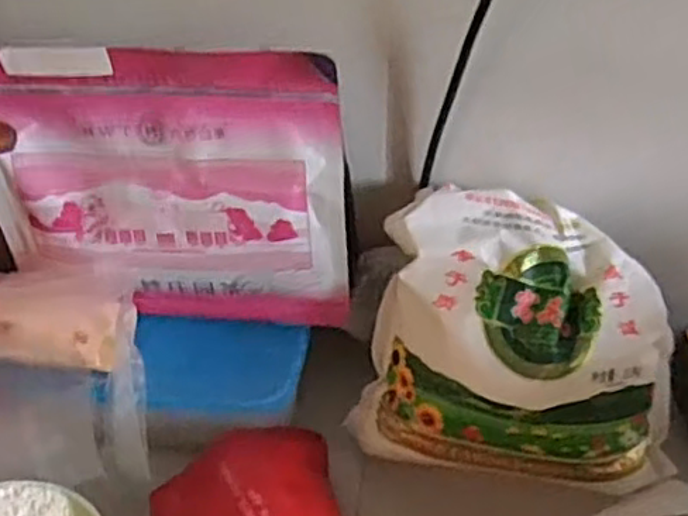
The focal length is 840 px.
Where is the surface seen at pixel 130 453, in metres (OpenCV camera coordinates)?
(-0.138, 0.126, 0.551)

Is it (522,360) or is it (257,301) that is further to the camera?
(257,301)

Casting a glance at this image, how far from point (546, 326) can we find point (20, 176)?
0.357 meters

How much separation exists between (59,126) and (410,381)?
0.281 metres

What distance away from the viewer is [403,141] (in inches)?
22.87

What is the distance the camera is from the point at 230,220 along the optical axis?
564mm

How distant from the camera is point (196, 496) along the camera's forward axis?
52.8cm

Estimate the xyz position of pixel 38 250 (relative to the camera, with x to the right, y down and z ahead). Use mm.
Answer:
(-212, -5, 596)

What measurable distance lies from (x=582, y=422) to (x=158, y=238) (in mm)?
308

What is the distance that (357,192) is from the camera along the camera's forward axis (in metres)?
0.607

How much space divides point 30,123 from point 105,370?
165 millimetres

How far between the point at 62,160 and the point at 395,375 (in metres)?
0.263

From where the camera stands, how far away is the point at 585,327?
52.3cm

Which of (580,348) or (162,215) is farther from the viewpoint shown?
(162,215)

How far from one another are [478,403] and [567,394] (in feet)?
0.184

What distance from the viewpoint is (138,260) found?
59.0 cm

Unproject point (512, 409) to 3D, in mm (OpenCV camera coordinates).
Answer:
(106, 95, 524)

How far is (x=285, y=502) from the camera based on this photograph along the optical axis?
511mm

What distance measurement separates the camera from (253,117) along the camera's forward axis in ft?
1.724

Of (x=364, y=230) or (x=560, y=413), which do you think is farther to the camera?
(x=364, y=230)

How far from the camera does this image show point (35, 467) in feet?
1.779
